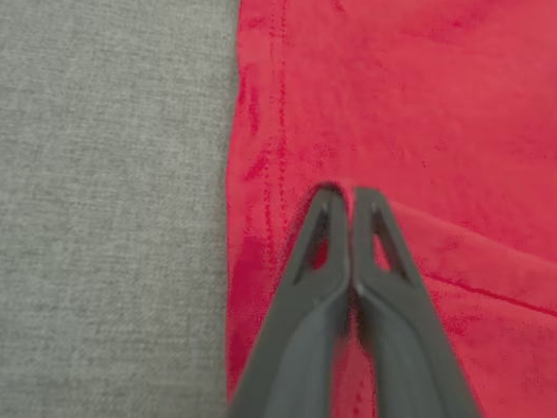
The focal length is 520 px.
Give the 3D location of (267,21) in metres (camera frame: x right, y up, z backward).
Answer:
(-0.004, 0.068, -0.187)

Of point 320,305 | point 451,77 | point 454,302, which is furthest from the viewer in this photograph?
point 451,77

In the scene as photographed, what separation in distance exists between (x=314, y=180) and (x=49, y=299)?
2.85 inches

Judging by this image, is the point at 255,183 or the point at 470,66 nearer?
the point at 255,183

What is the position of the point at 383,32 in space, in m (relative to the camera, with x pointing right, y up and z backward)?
(0.040, 0.068, -0.191)

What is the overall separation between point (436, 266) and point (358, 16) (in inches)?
4.10

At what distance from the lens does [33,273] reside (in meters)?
0.134

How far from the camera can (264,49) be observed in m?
0.178

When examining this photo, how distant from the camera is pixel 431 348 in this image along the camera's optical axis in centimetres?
6.8

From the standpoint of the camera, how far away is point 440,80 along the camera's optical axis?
0.183m

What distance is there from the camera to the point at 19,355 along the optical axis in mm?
125

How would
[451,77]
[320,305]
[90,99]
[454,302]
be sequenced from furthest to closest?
[451,77] → [90,99] → [454,302] → [320,305]

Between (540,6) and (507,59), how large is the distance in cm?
4.6

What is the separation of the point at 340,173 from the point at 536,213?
68mm

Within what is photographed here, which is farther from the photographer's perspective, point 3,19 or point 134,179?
point 3,19

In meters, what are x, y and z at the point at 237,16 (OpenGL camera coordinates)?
(-0.015, 0.072, -0.194)

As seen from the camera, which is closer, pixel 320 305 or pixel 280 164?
pixel 320 305

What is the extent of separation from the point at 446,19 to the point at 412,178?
8.1 cm

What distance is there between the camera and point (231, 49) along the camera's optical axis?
18.4 cm

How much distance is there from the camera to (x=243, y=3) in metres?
0.190

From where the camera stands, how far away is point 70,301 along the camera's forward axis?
13.2 centimetres

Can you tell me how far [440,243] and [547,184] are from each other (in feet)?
0.180

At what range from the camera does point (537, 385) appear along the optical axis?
0.439 ft
